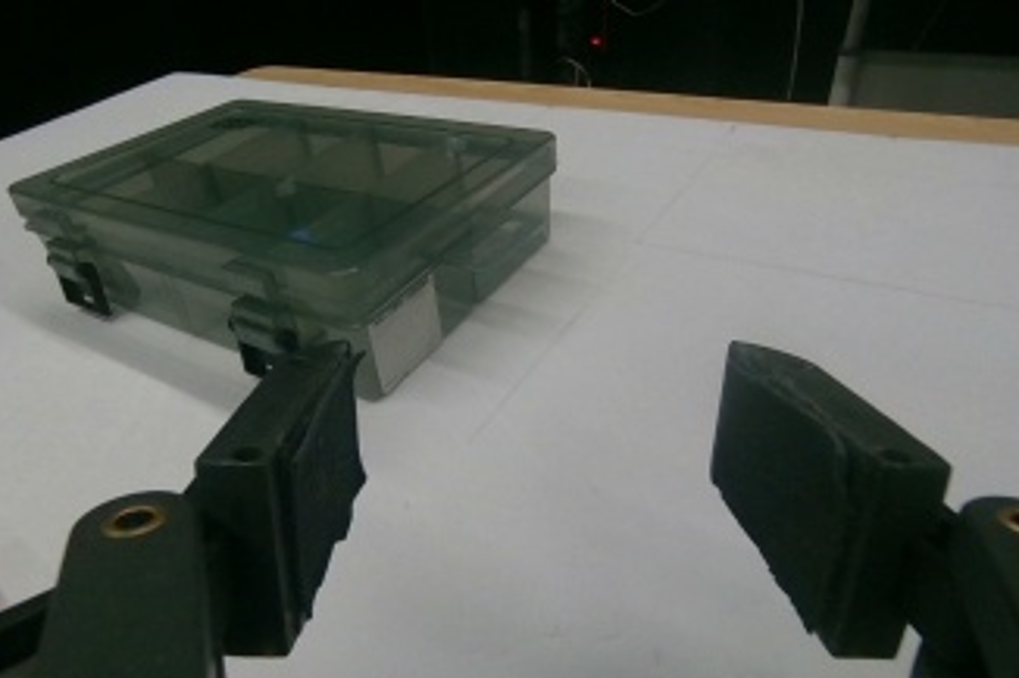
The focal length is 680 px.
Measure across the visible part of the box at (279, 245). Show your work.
Real size ≈ 20.6 cm
Opposite edges: (26, 220), (514, 270)
Apparent size = √((514 − 26)² + (270 − 220)²) = 491 px
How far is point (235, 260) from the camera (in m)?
0.218
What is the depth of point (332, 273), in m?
0.199
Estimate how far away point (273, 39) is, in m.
1.078
